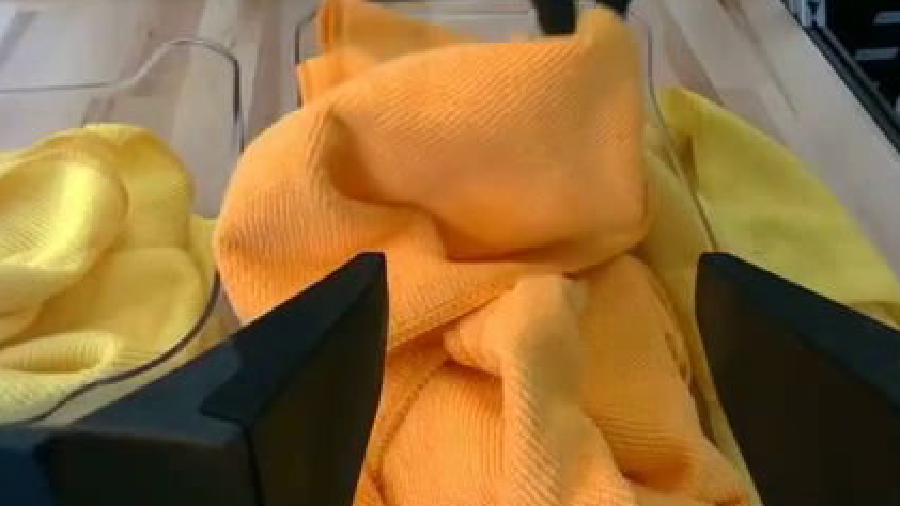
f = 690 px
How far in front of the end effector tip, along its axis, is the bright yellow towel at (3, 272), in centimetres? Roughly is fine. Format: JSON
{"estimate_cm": 9}
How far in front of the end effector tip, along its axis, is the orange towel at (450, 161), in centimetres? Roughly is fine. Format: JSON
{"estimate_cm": 11}
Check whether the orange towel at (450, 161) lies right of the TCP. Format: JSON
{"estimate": false}
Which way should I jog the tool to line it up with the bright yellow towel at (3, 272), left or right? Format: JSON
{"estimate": "left"}
